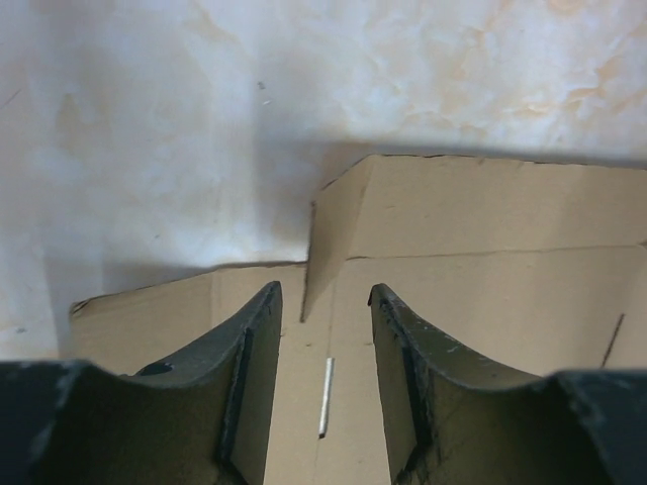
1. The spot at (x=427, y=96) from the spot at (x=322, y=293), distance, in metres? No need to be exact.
0.11
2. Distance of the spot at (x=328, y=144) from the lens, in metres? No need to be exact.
0.18
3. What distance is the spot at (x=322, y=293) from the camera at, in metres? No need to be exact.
0.21
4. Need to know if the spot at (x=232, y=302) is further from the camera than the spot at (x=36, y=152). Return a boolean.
True
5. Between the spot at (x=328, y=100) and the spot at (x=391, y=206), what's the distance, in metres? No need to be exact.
0.06
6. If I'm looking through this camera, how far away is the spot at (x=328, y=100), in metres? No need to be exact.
0.17
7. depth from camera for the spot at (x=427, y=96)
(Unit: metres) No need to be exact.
0.19
